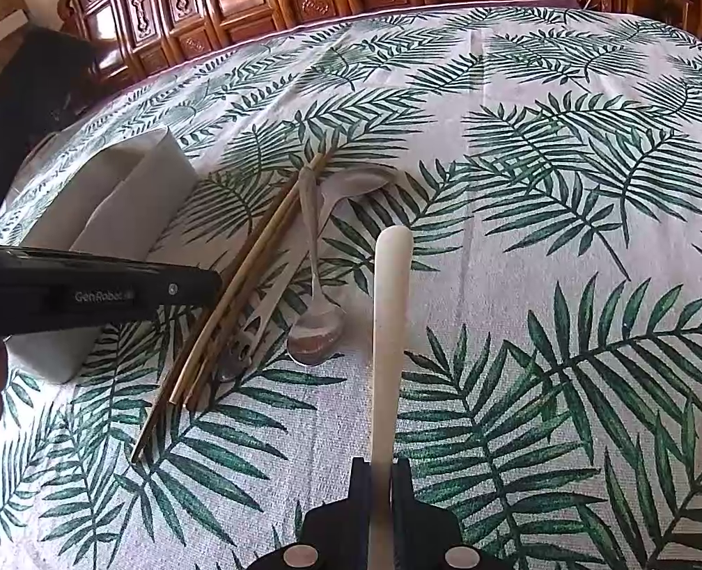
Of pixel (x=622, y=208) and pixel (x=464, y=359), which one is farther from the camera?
Pixel (x=622, y=208)
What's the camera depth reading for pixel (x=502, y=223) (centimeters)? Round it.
21 cm
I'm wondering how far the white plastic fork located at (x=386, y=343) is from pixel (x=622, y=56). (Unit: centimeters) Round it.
43 cm
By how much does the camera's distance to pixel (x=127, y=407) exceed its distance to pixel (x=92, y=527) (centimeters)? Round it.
4 cm
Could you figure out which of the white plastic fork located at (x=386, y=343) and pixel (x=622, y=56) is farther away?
Pixel (x=622, y=56)
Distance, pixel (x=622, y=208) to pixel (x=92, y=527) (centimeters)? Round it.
32 cm
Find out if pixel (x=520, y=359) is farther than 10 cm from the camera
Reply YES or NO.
YES
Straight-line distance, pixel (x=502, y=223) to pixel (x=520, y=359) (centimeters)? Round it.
8 cm
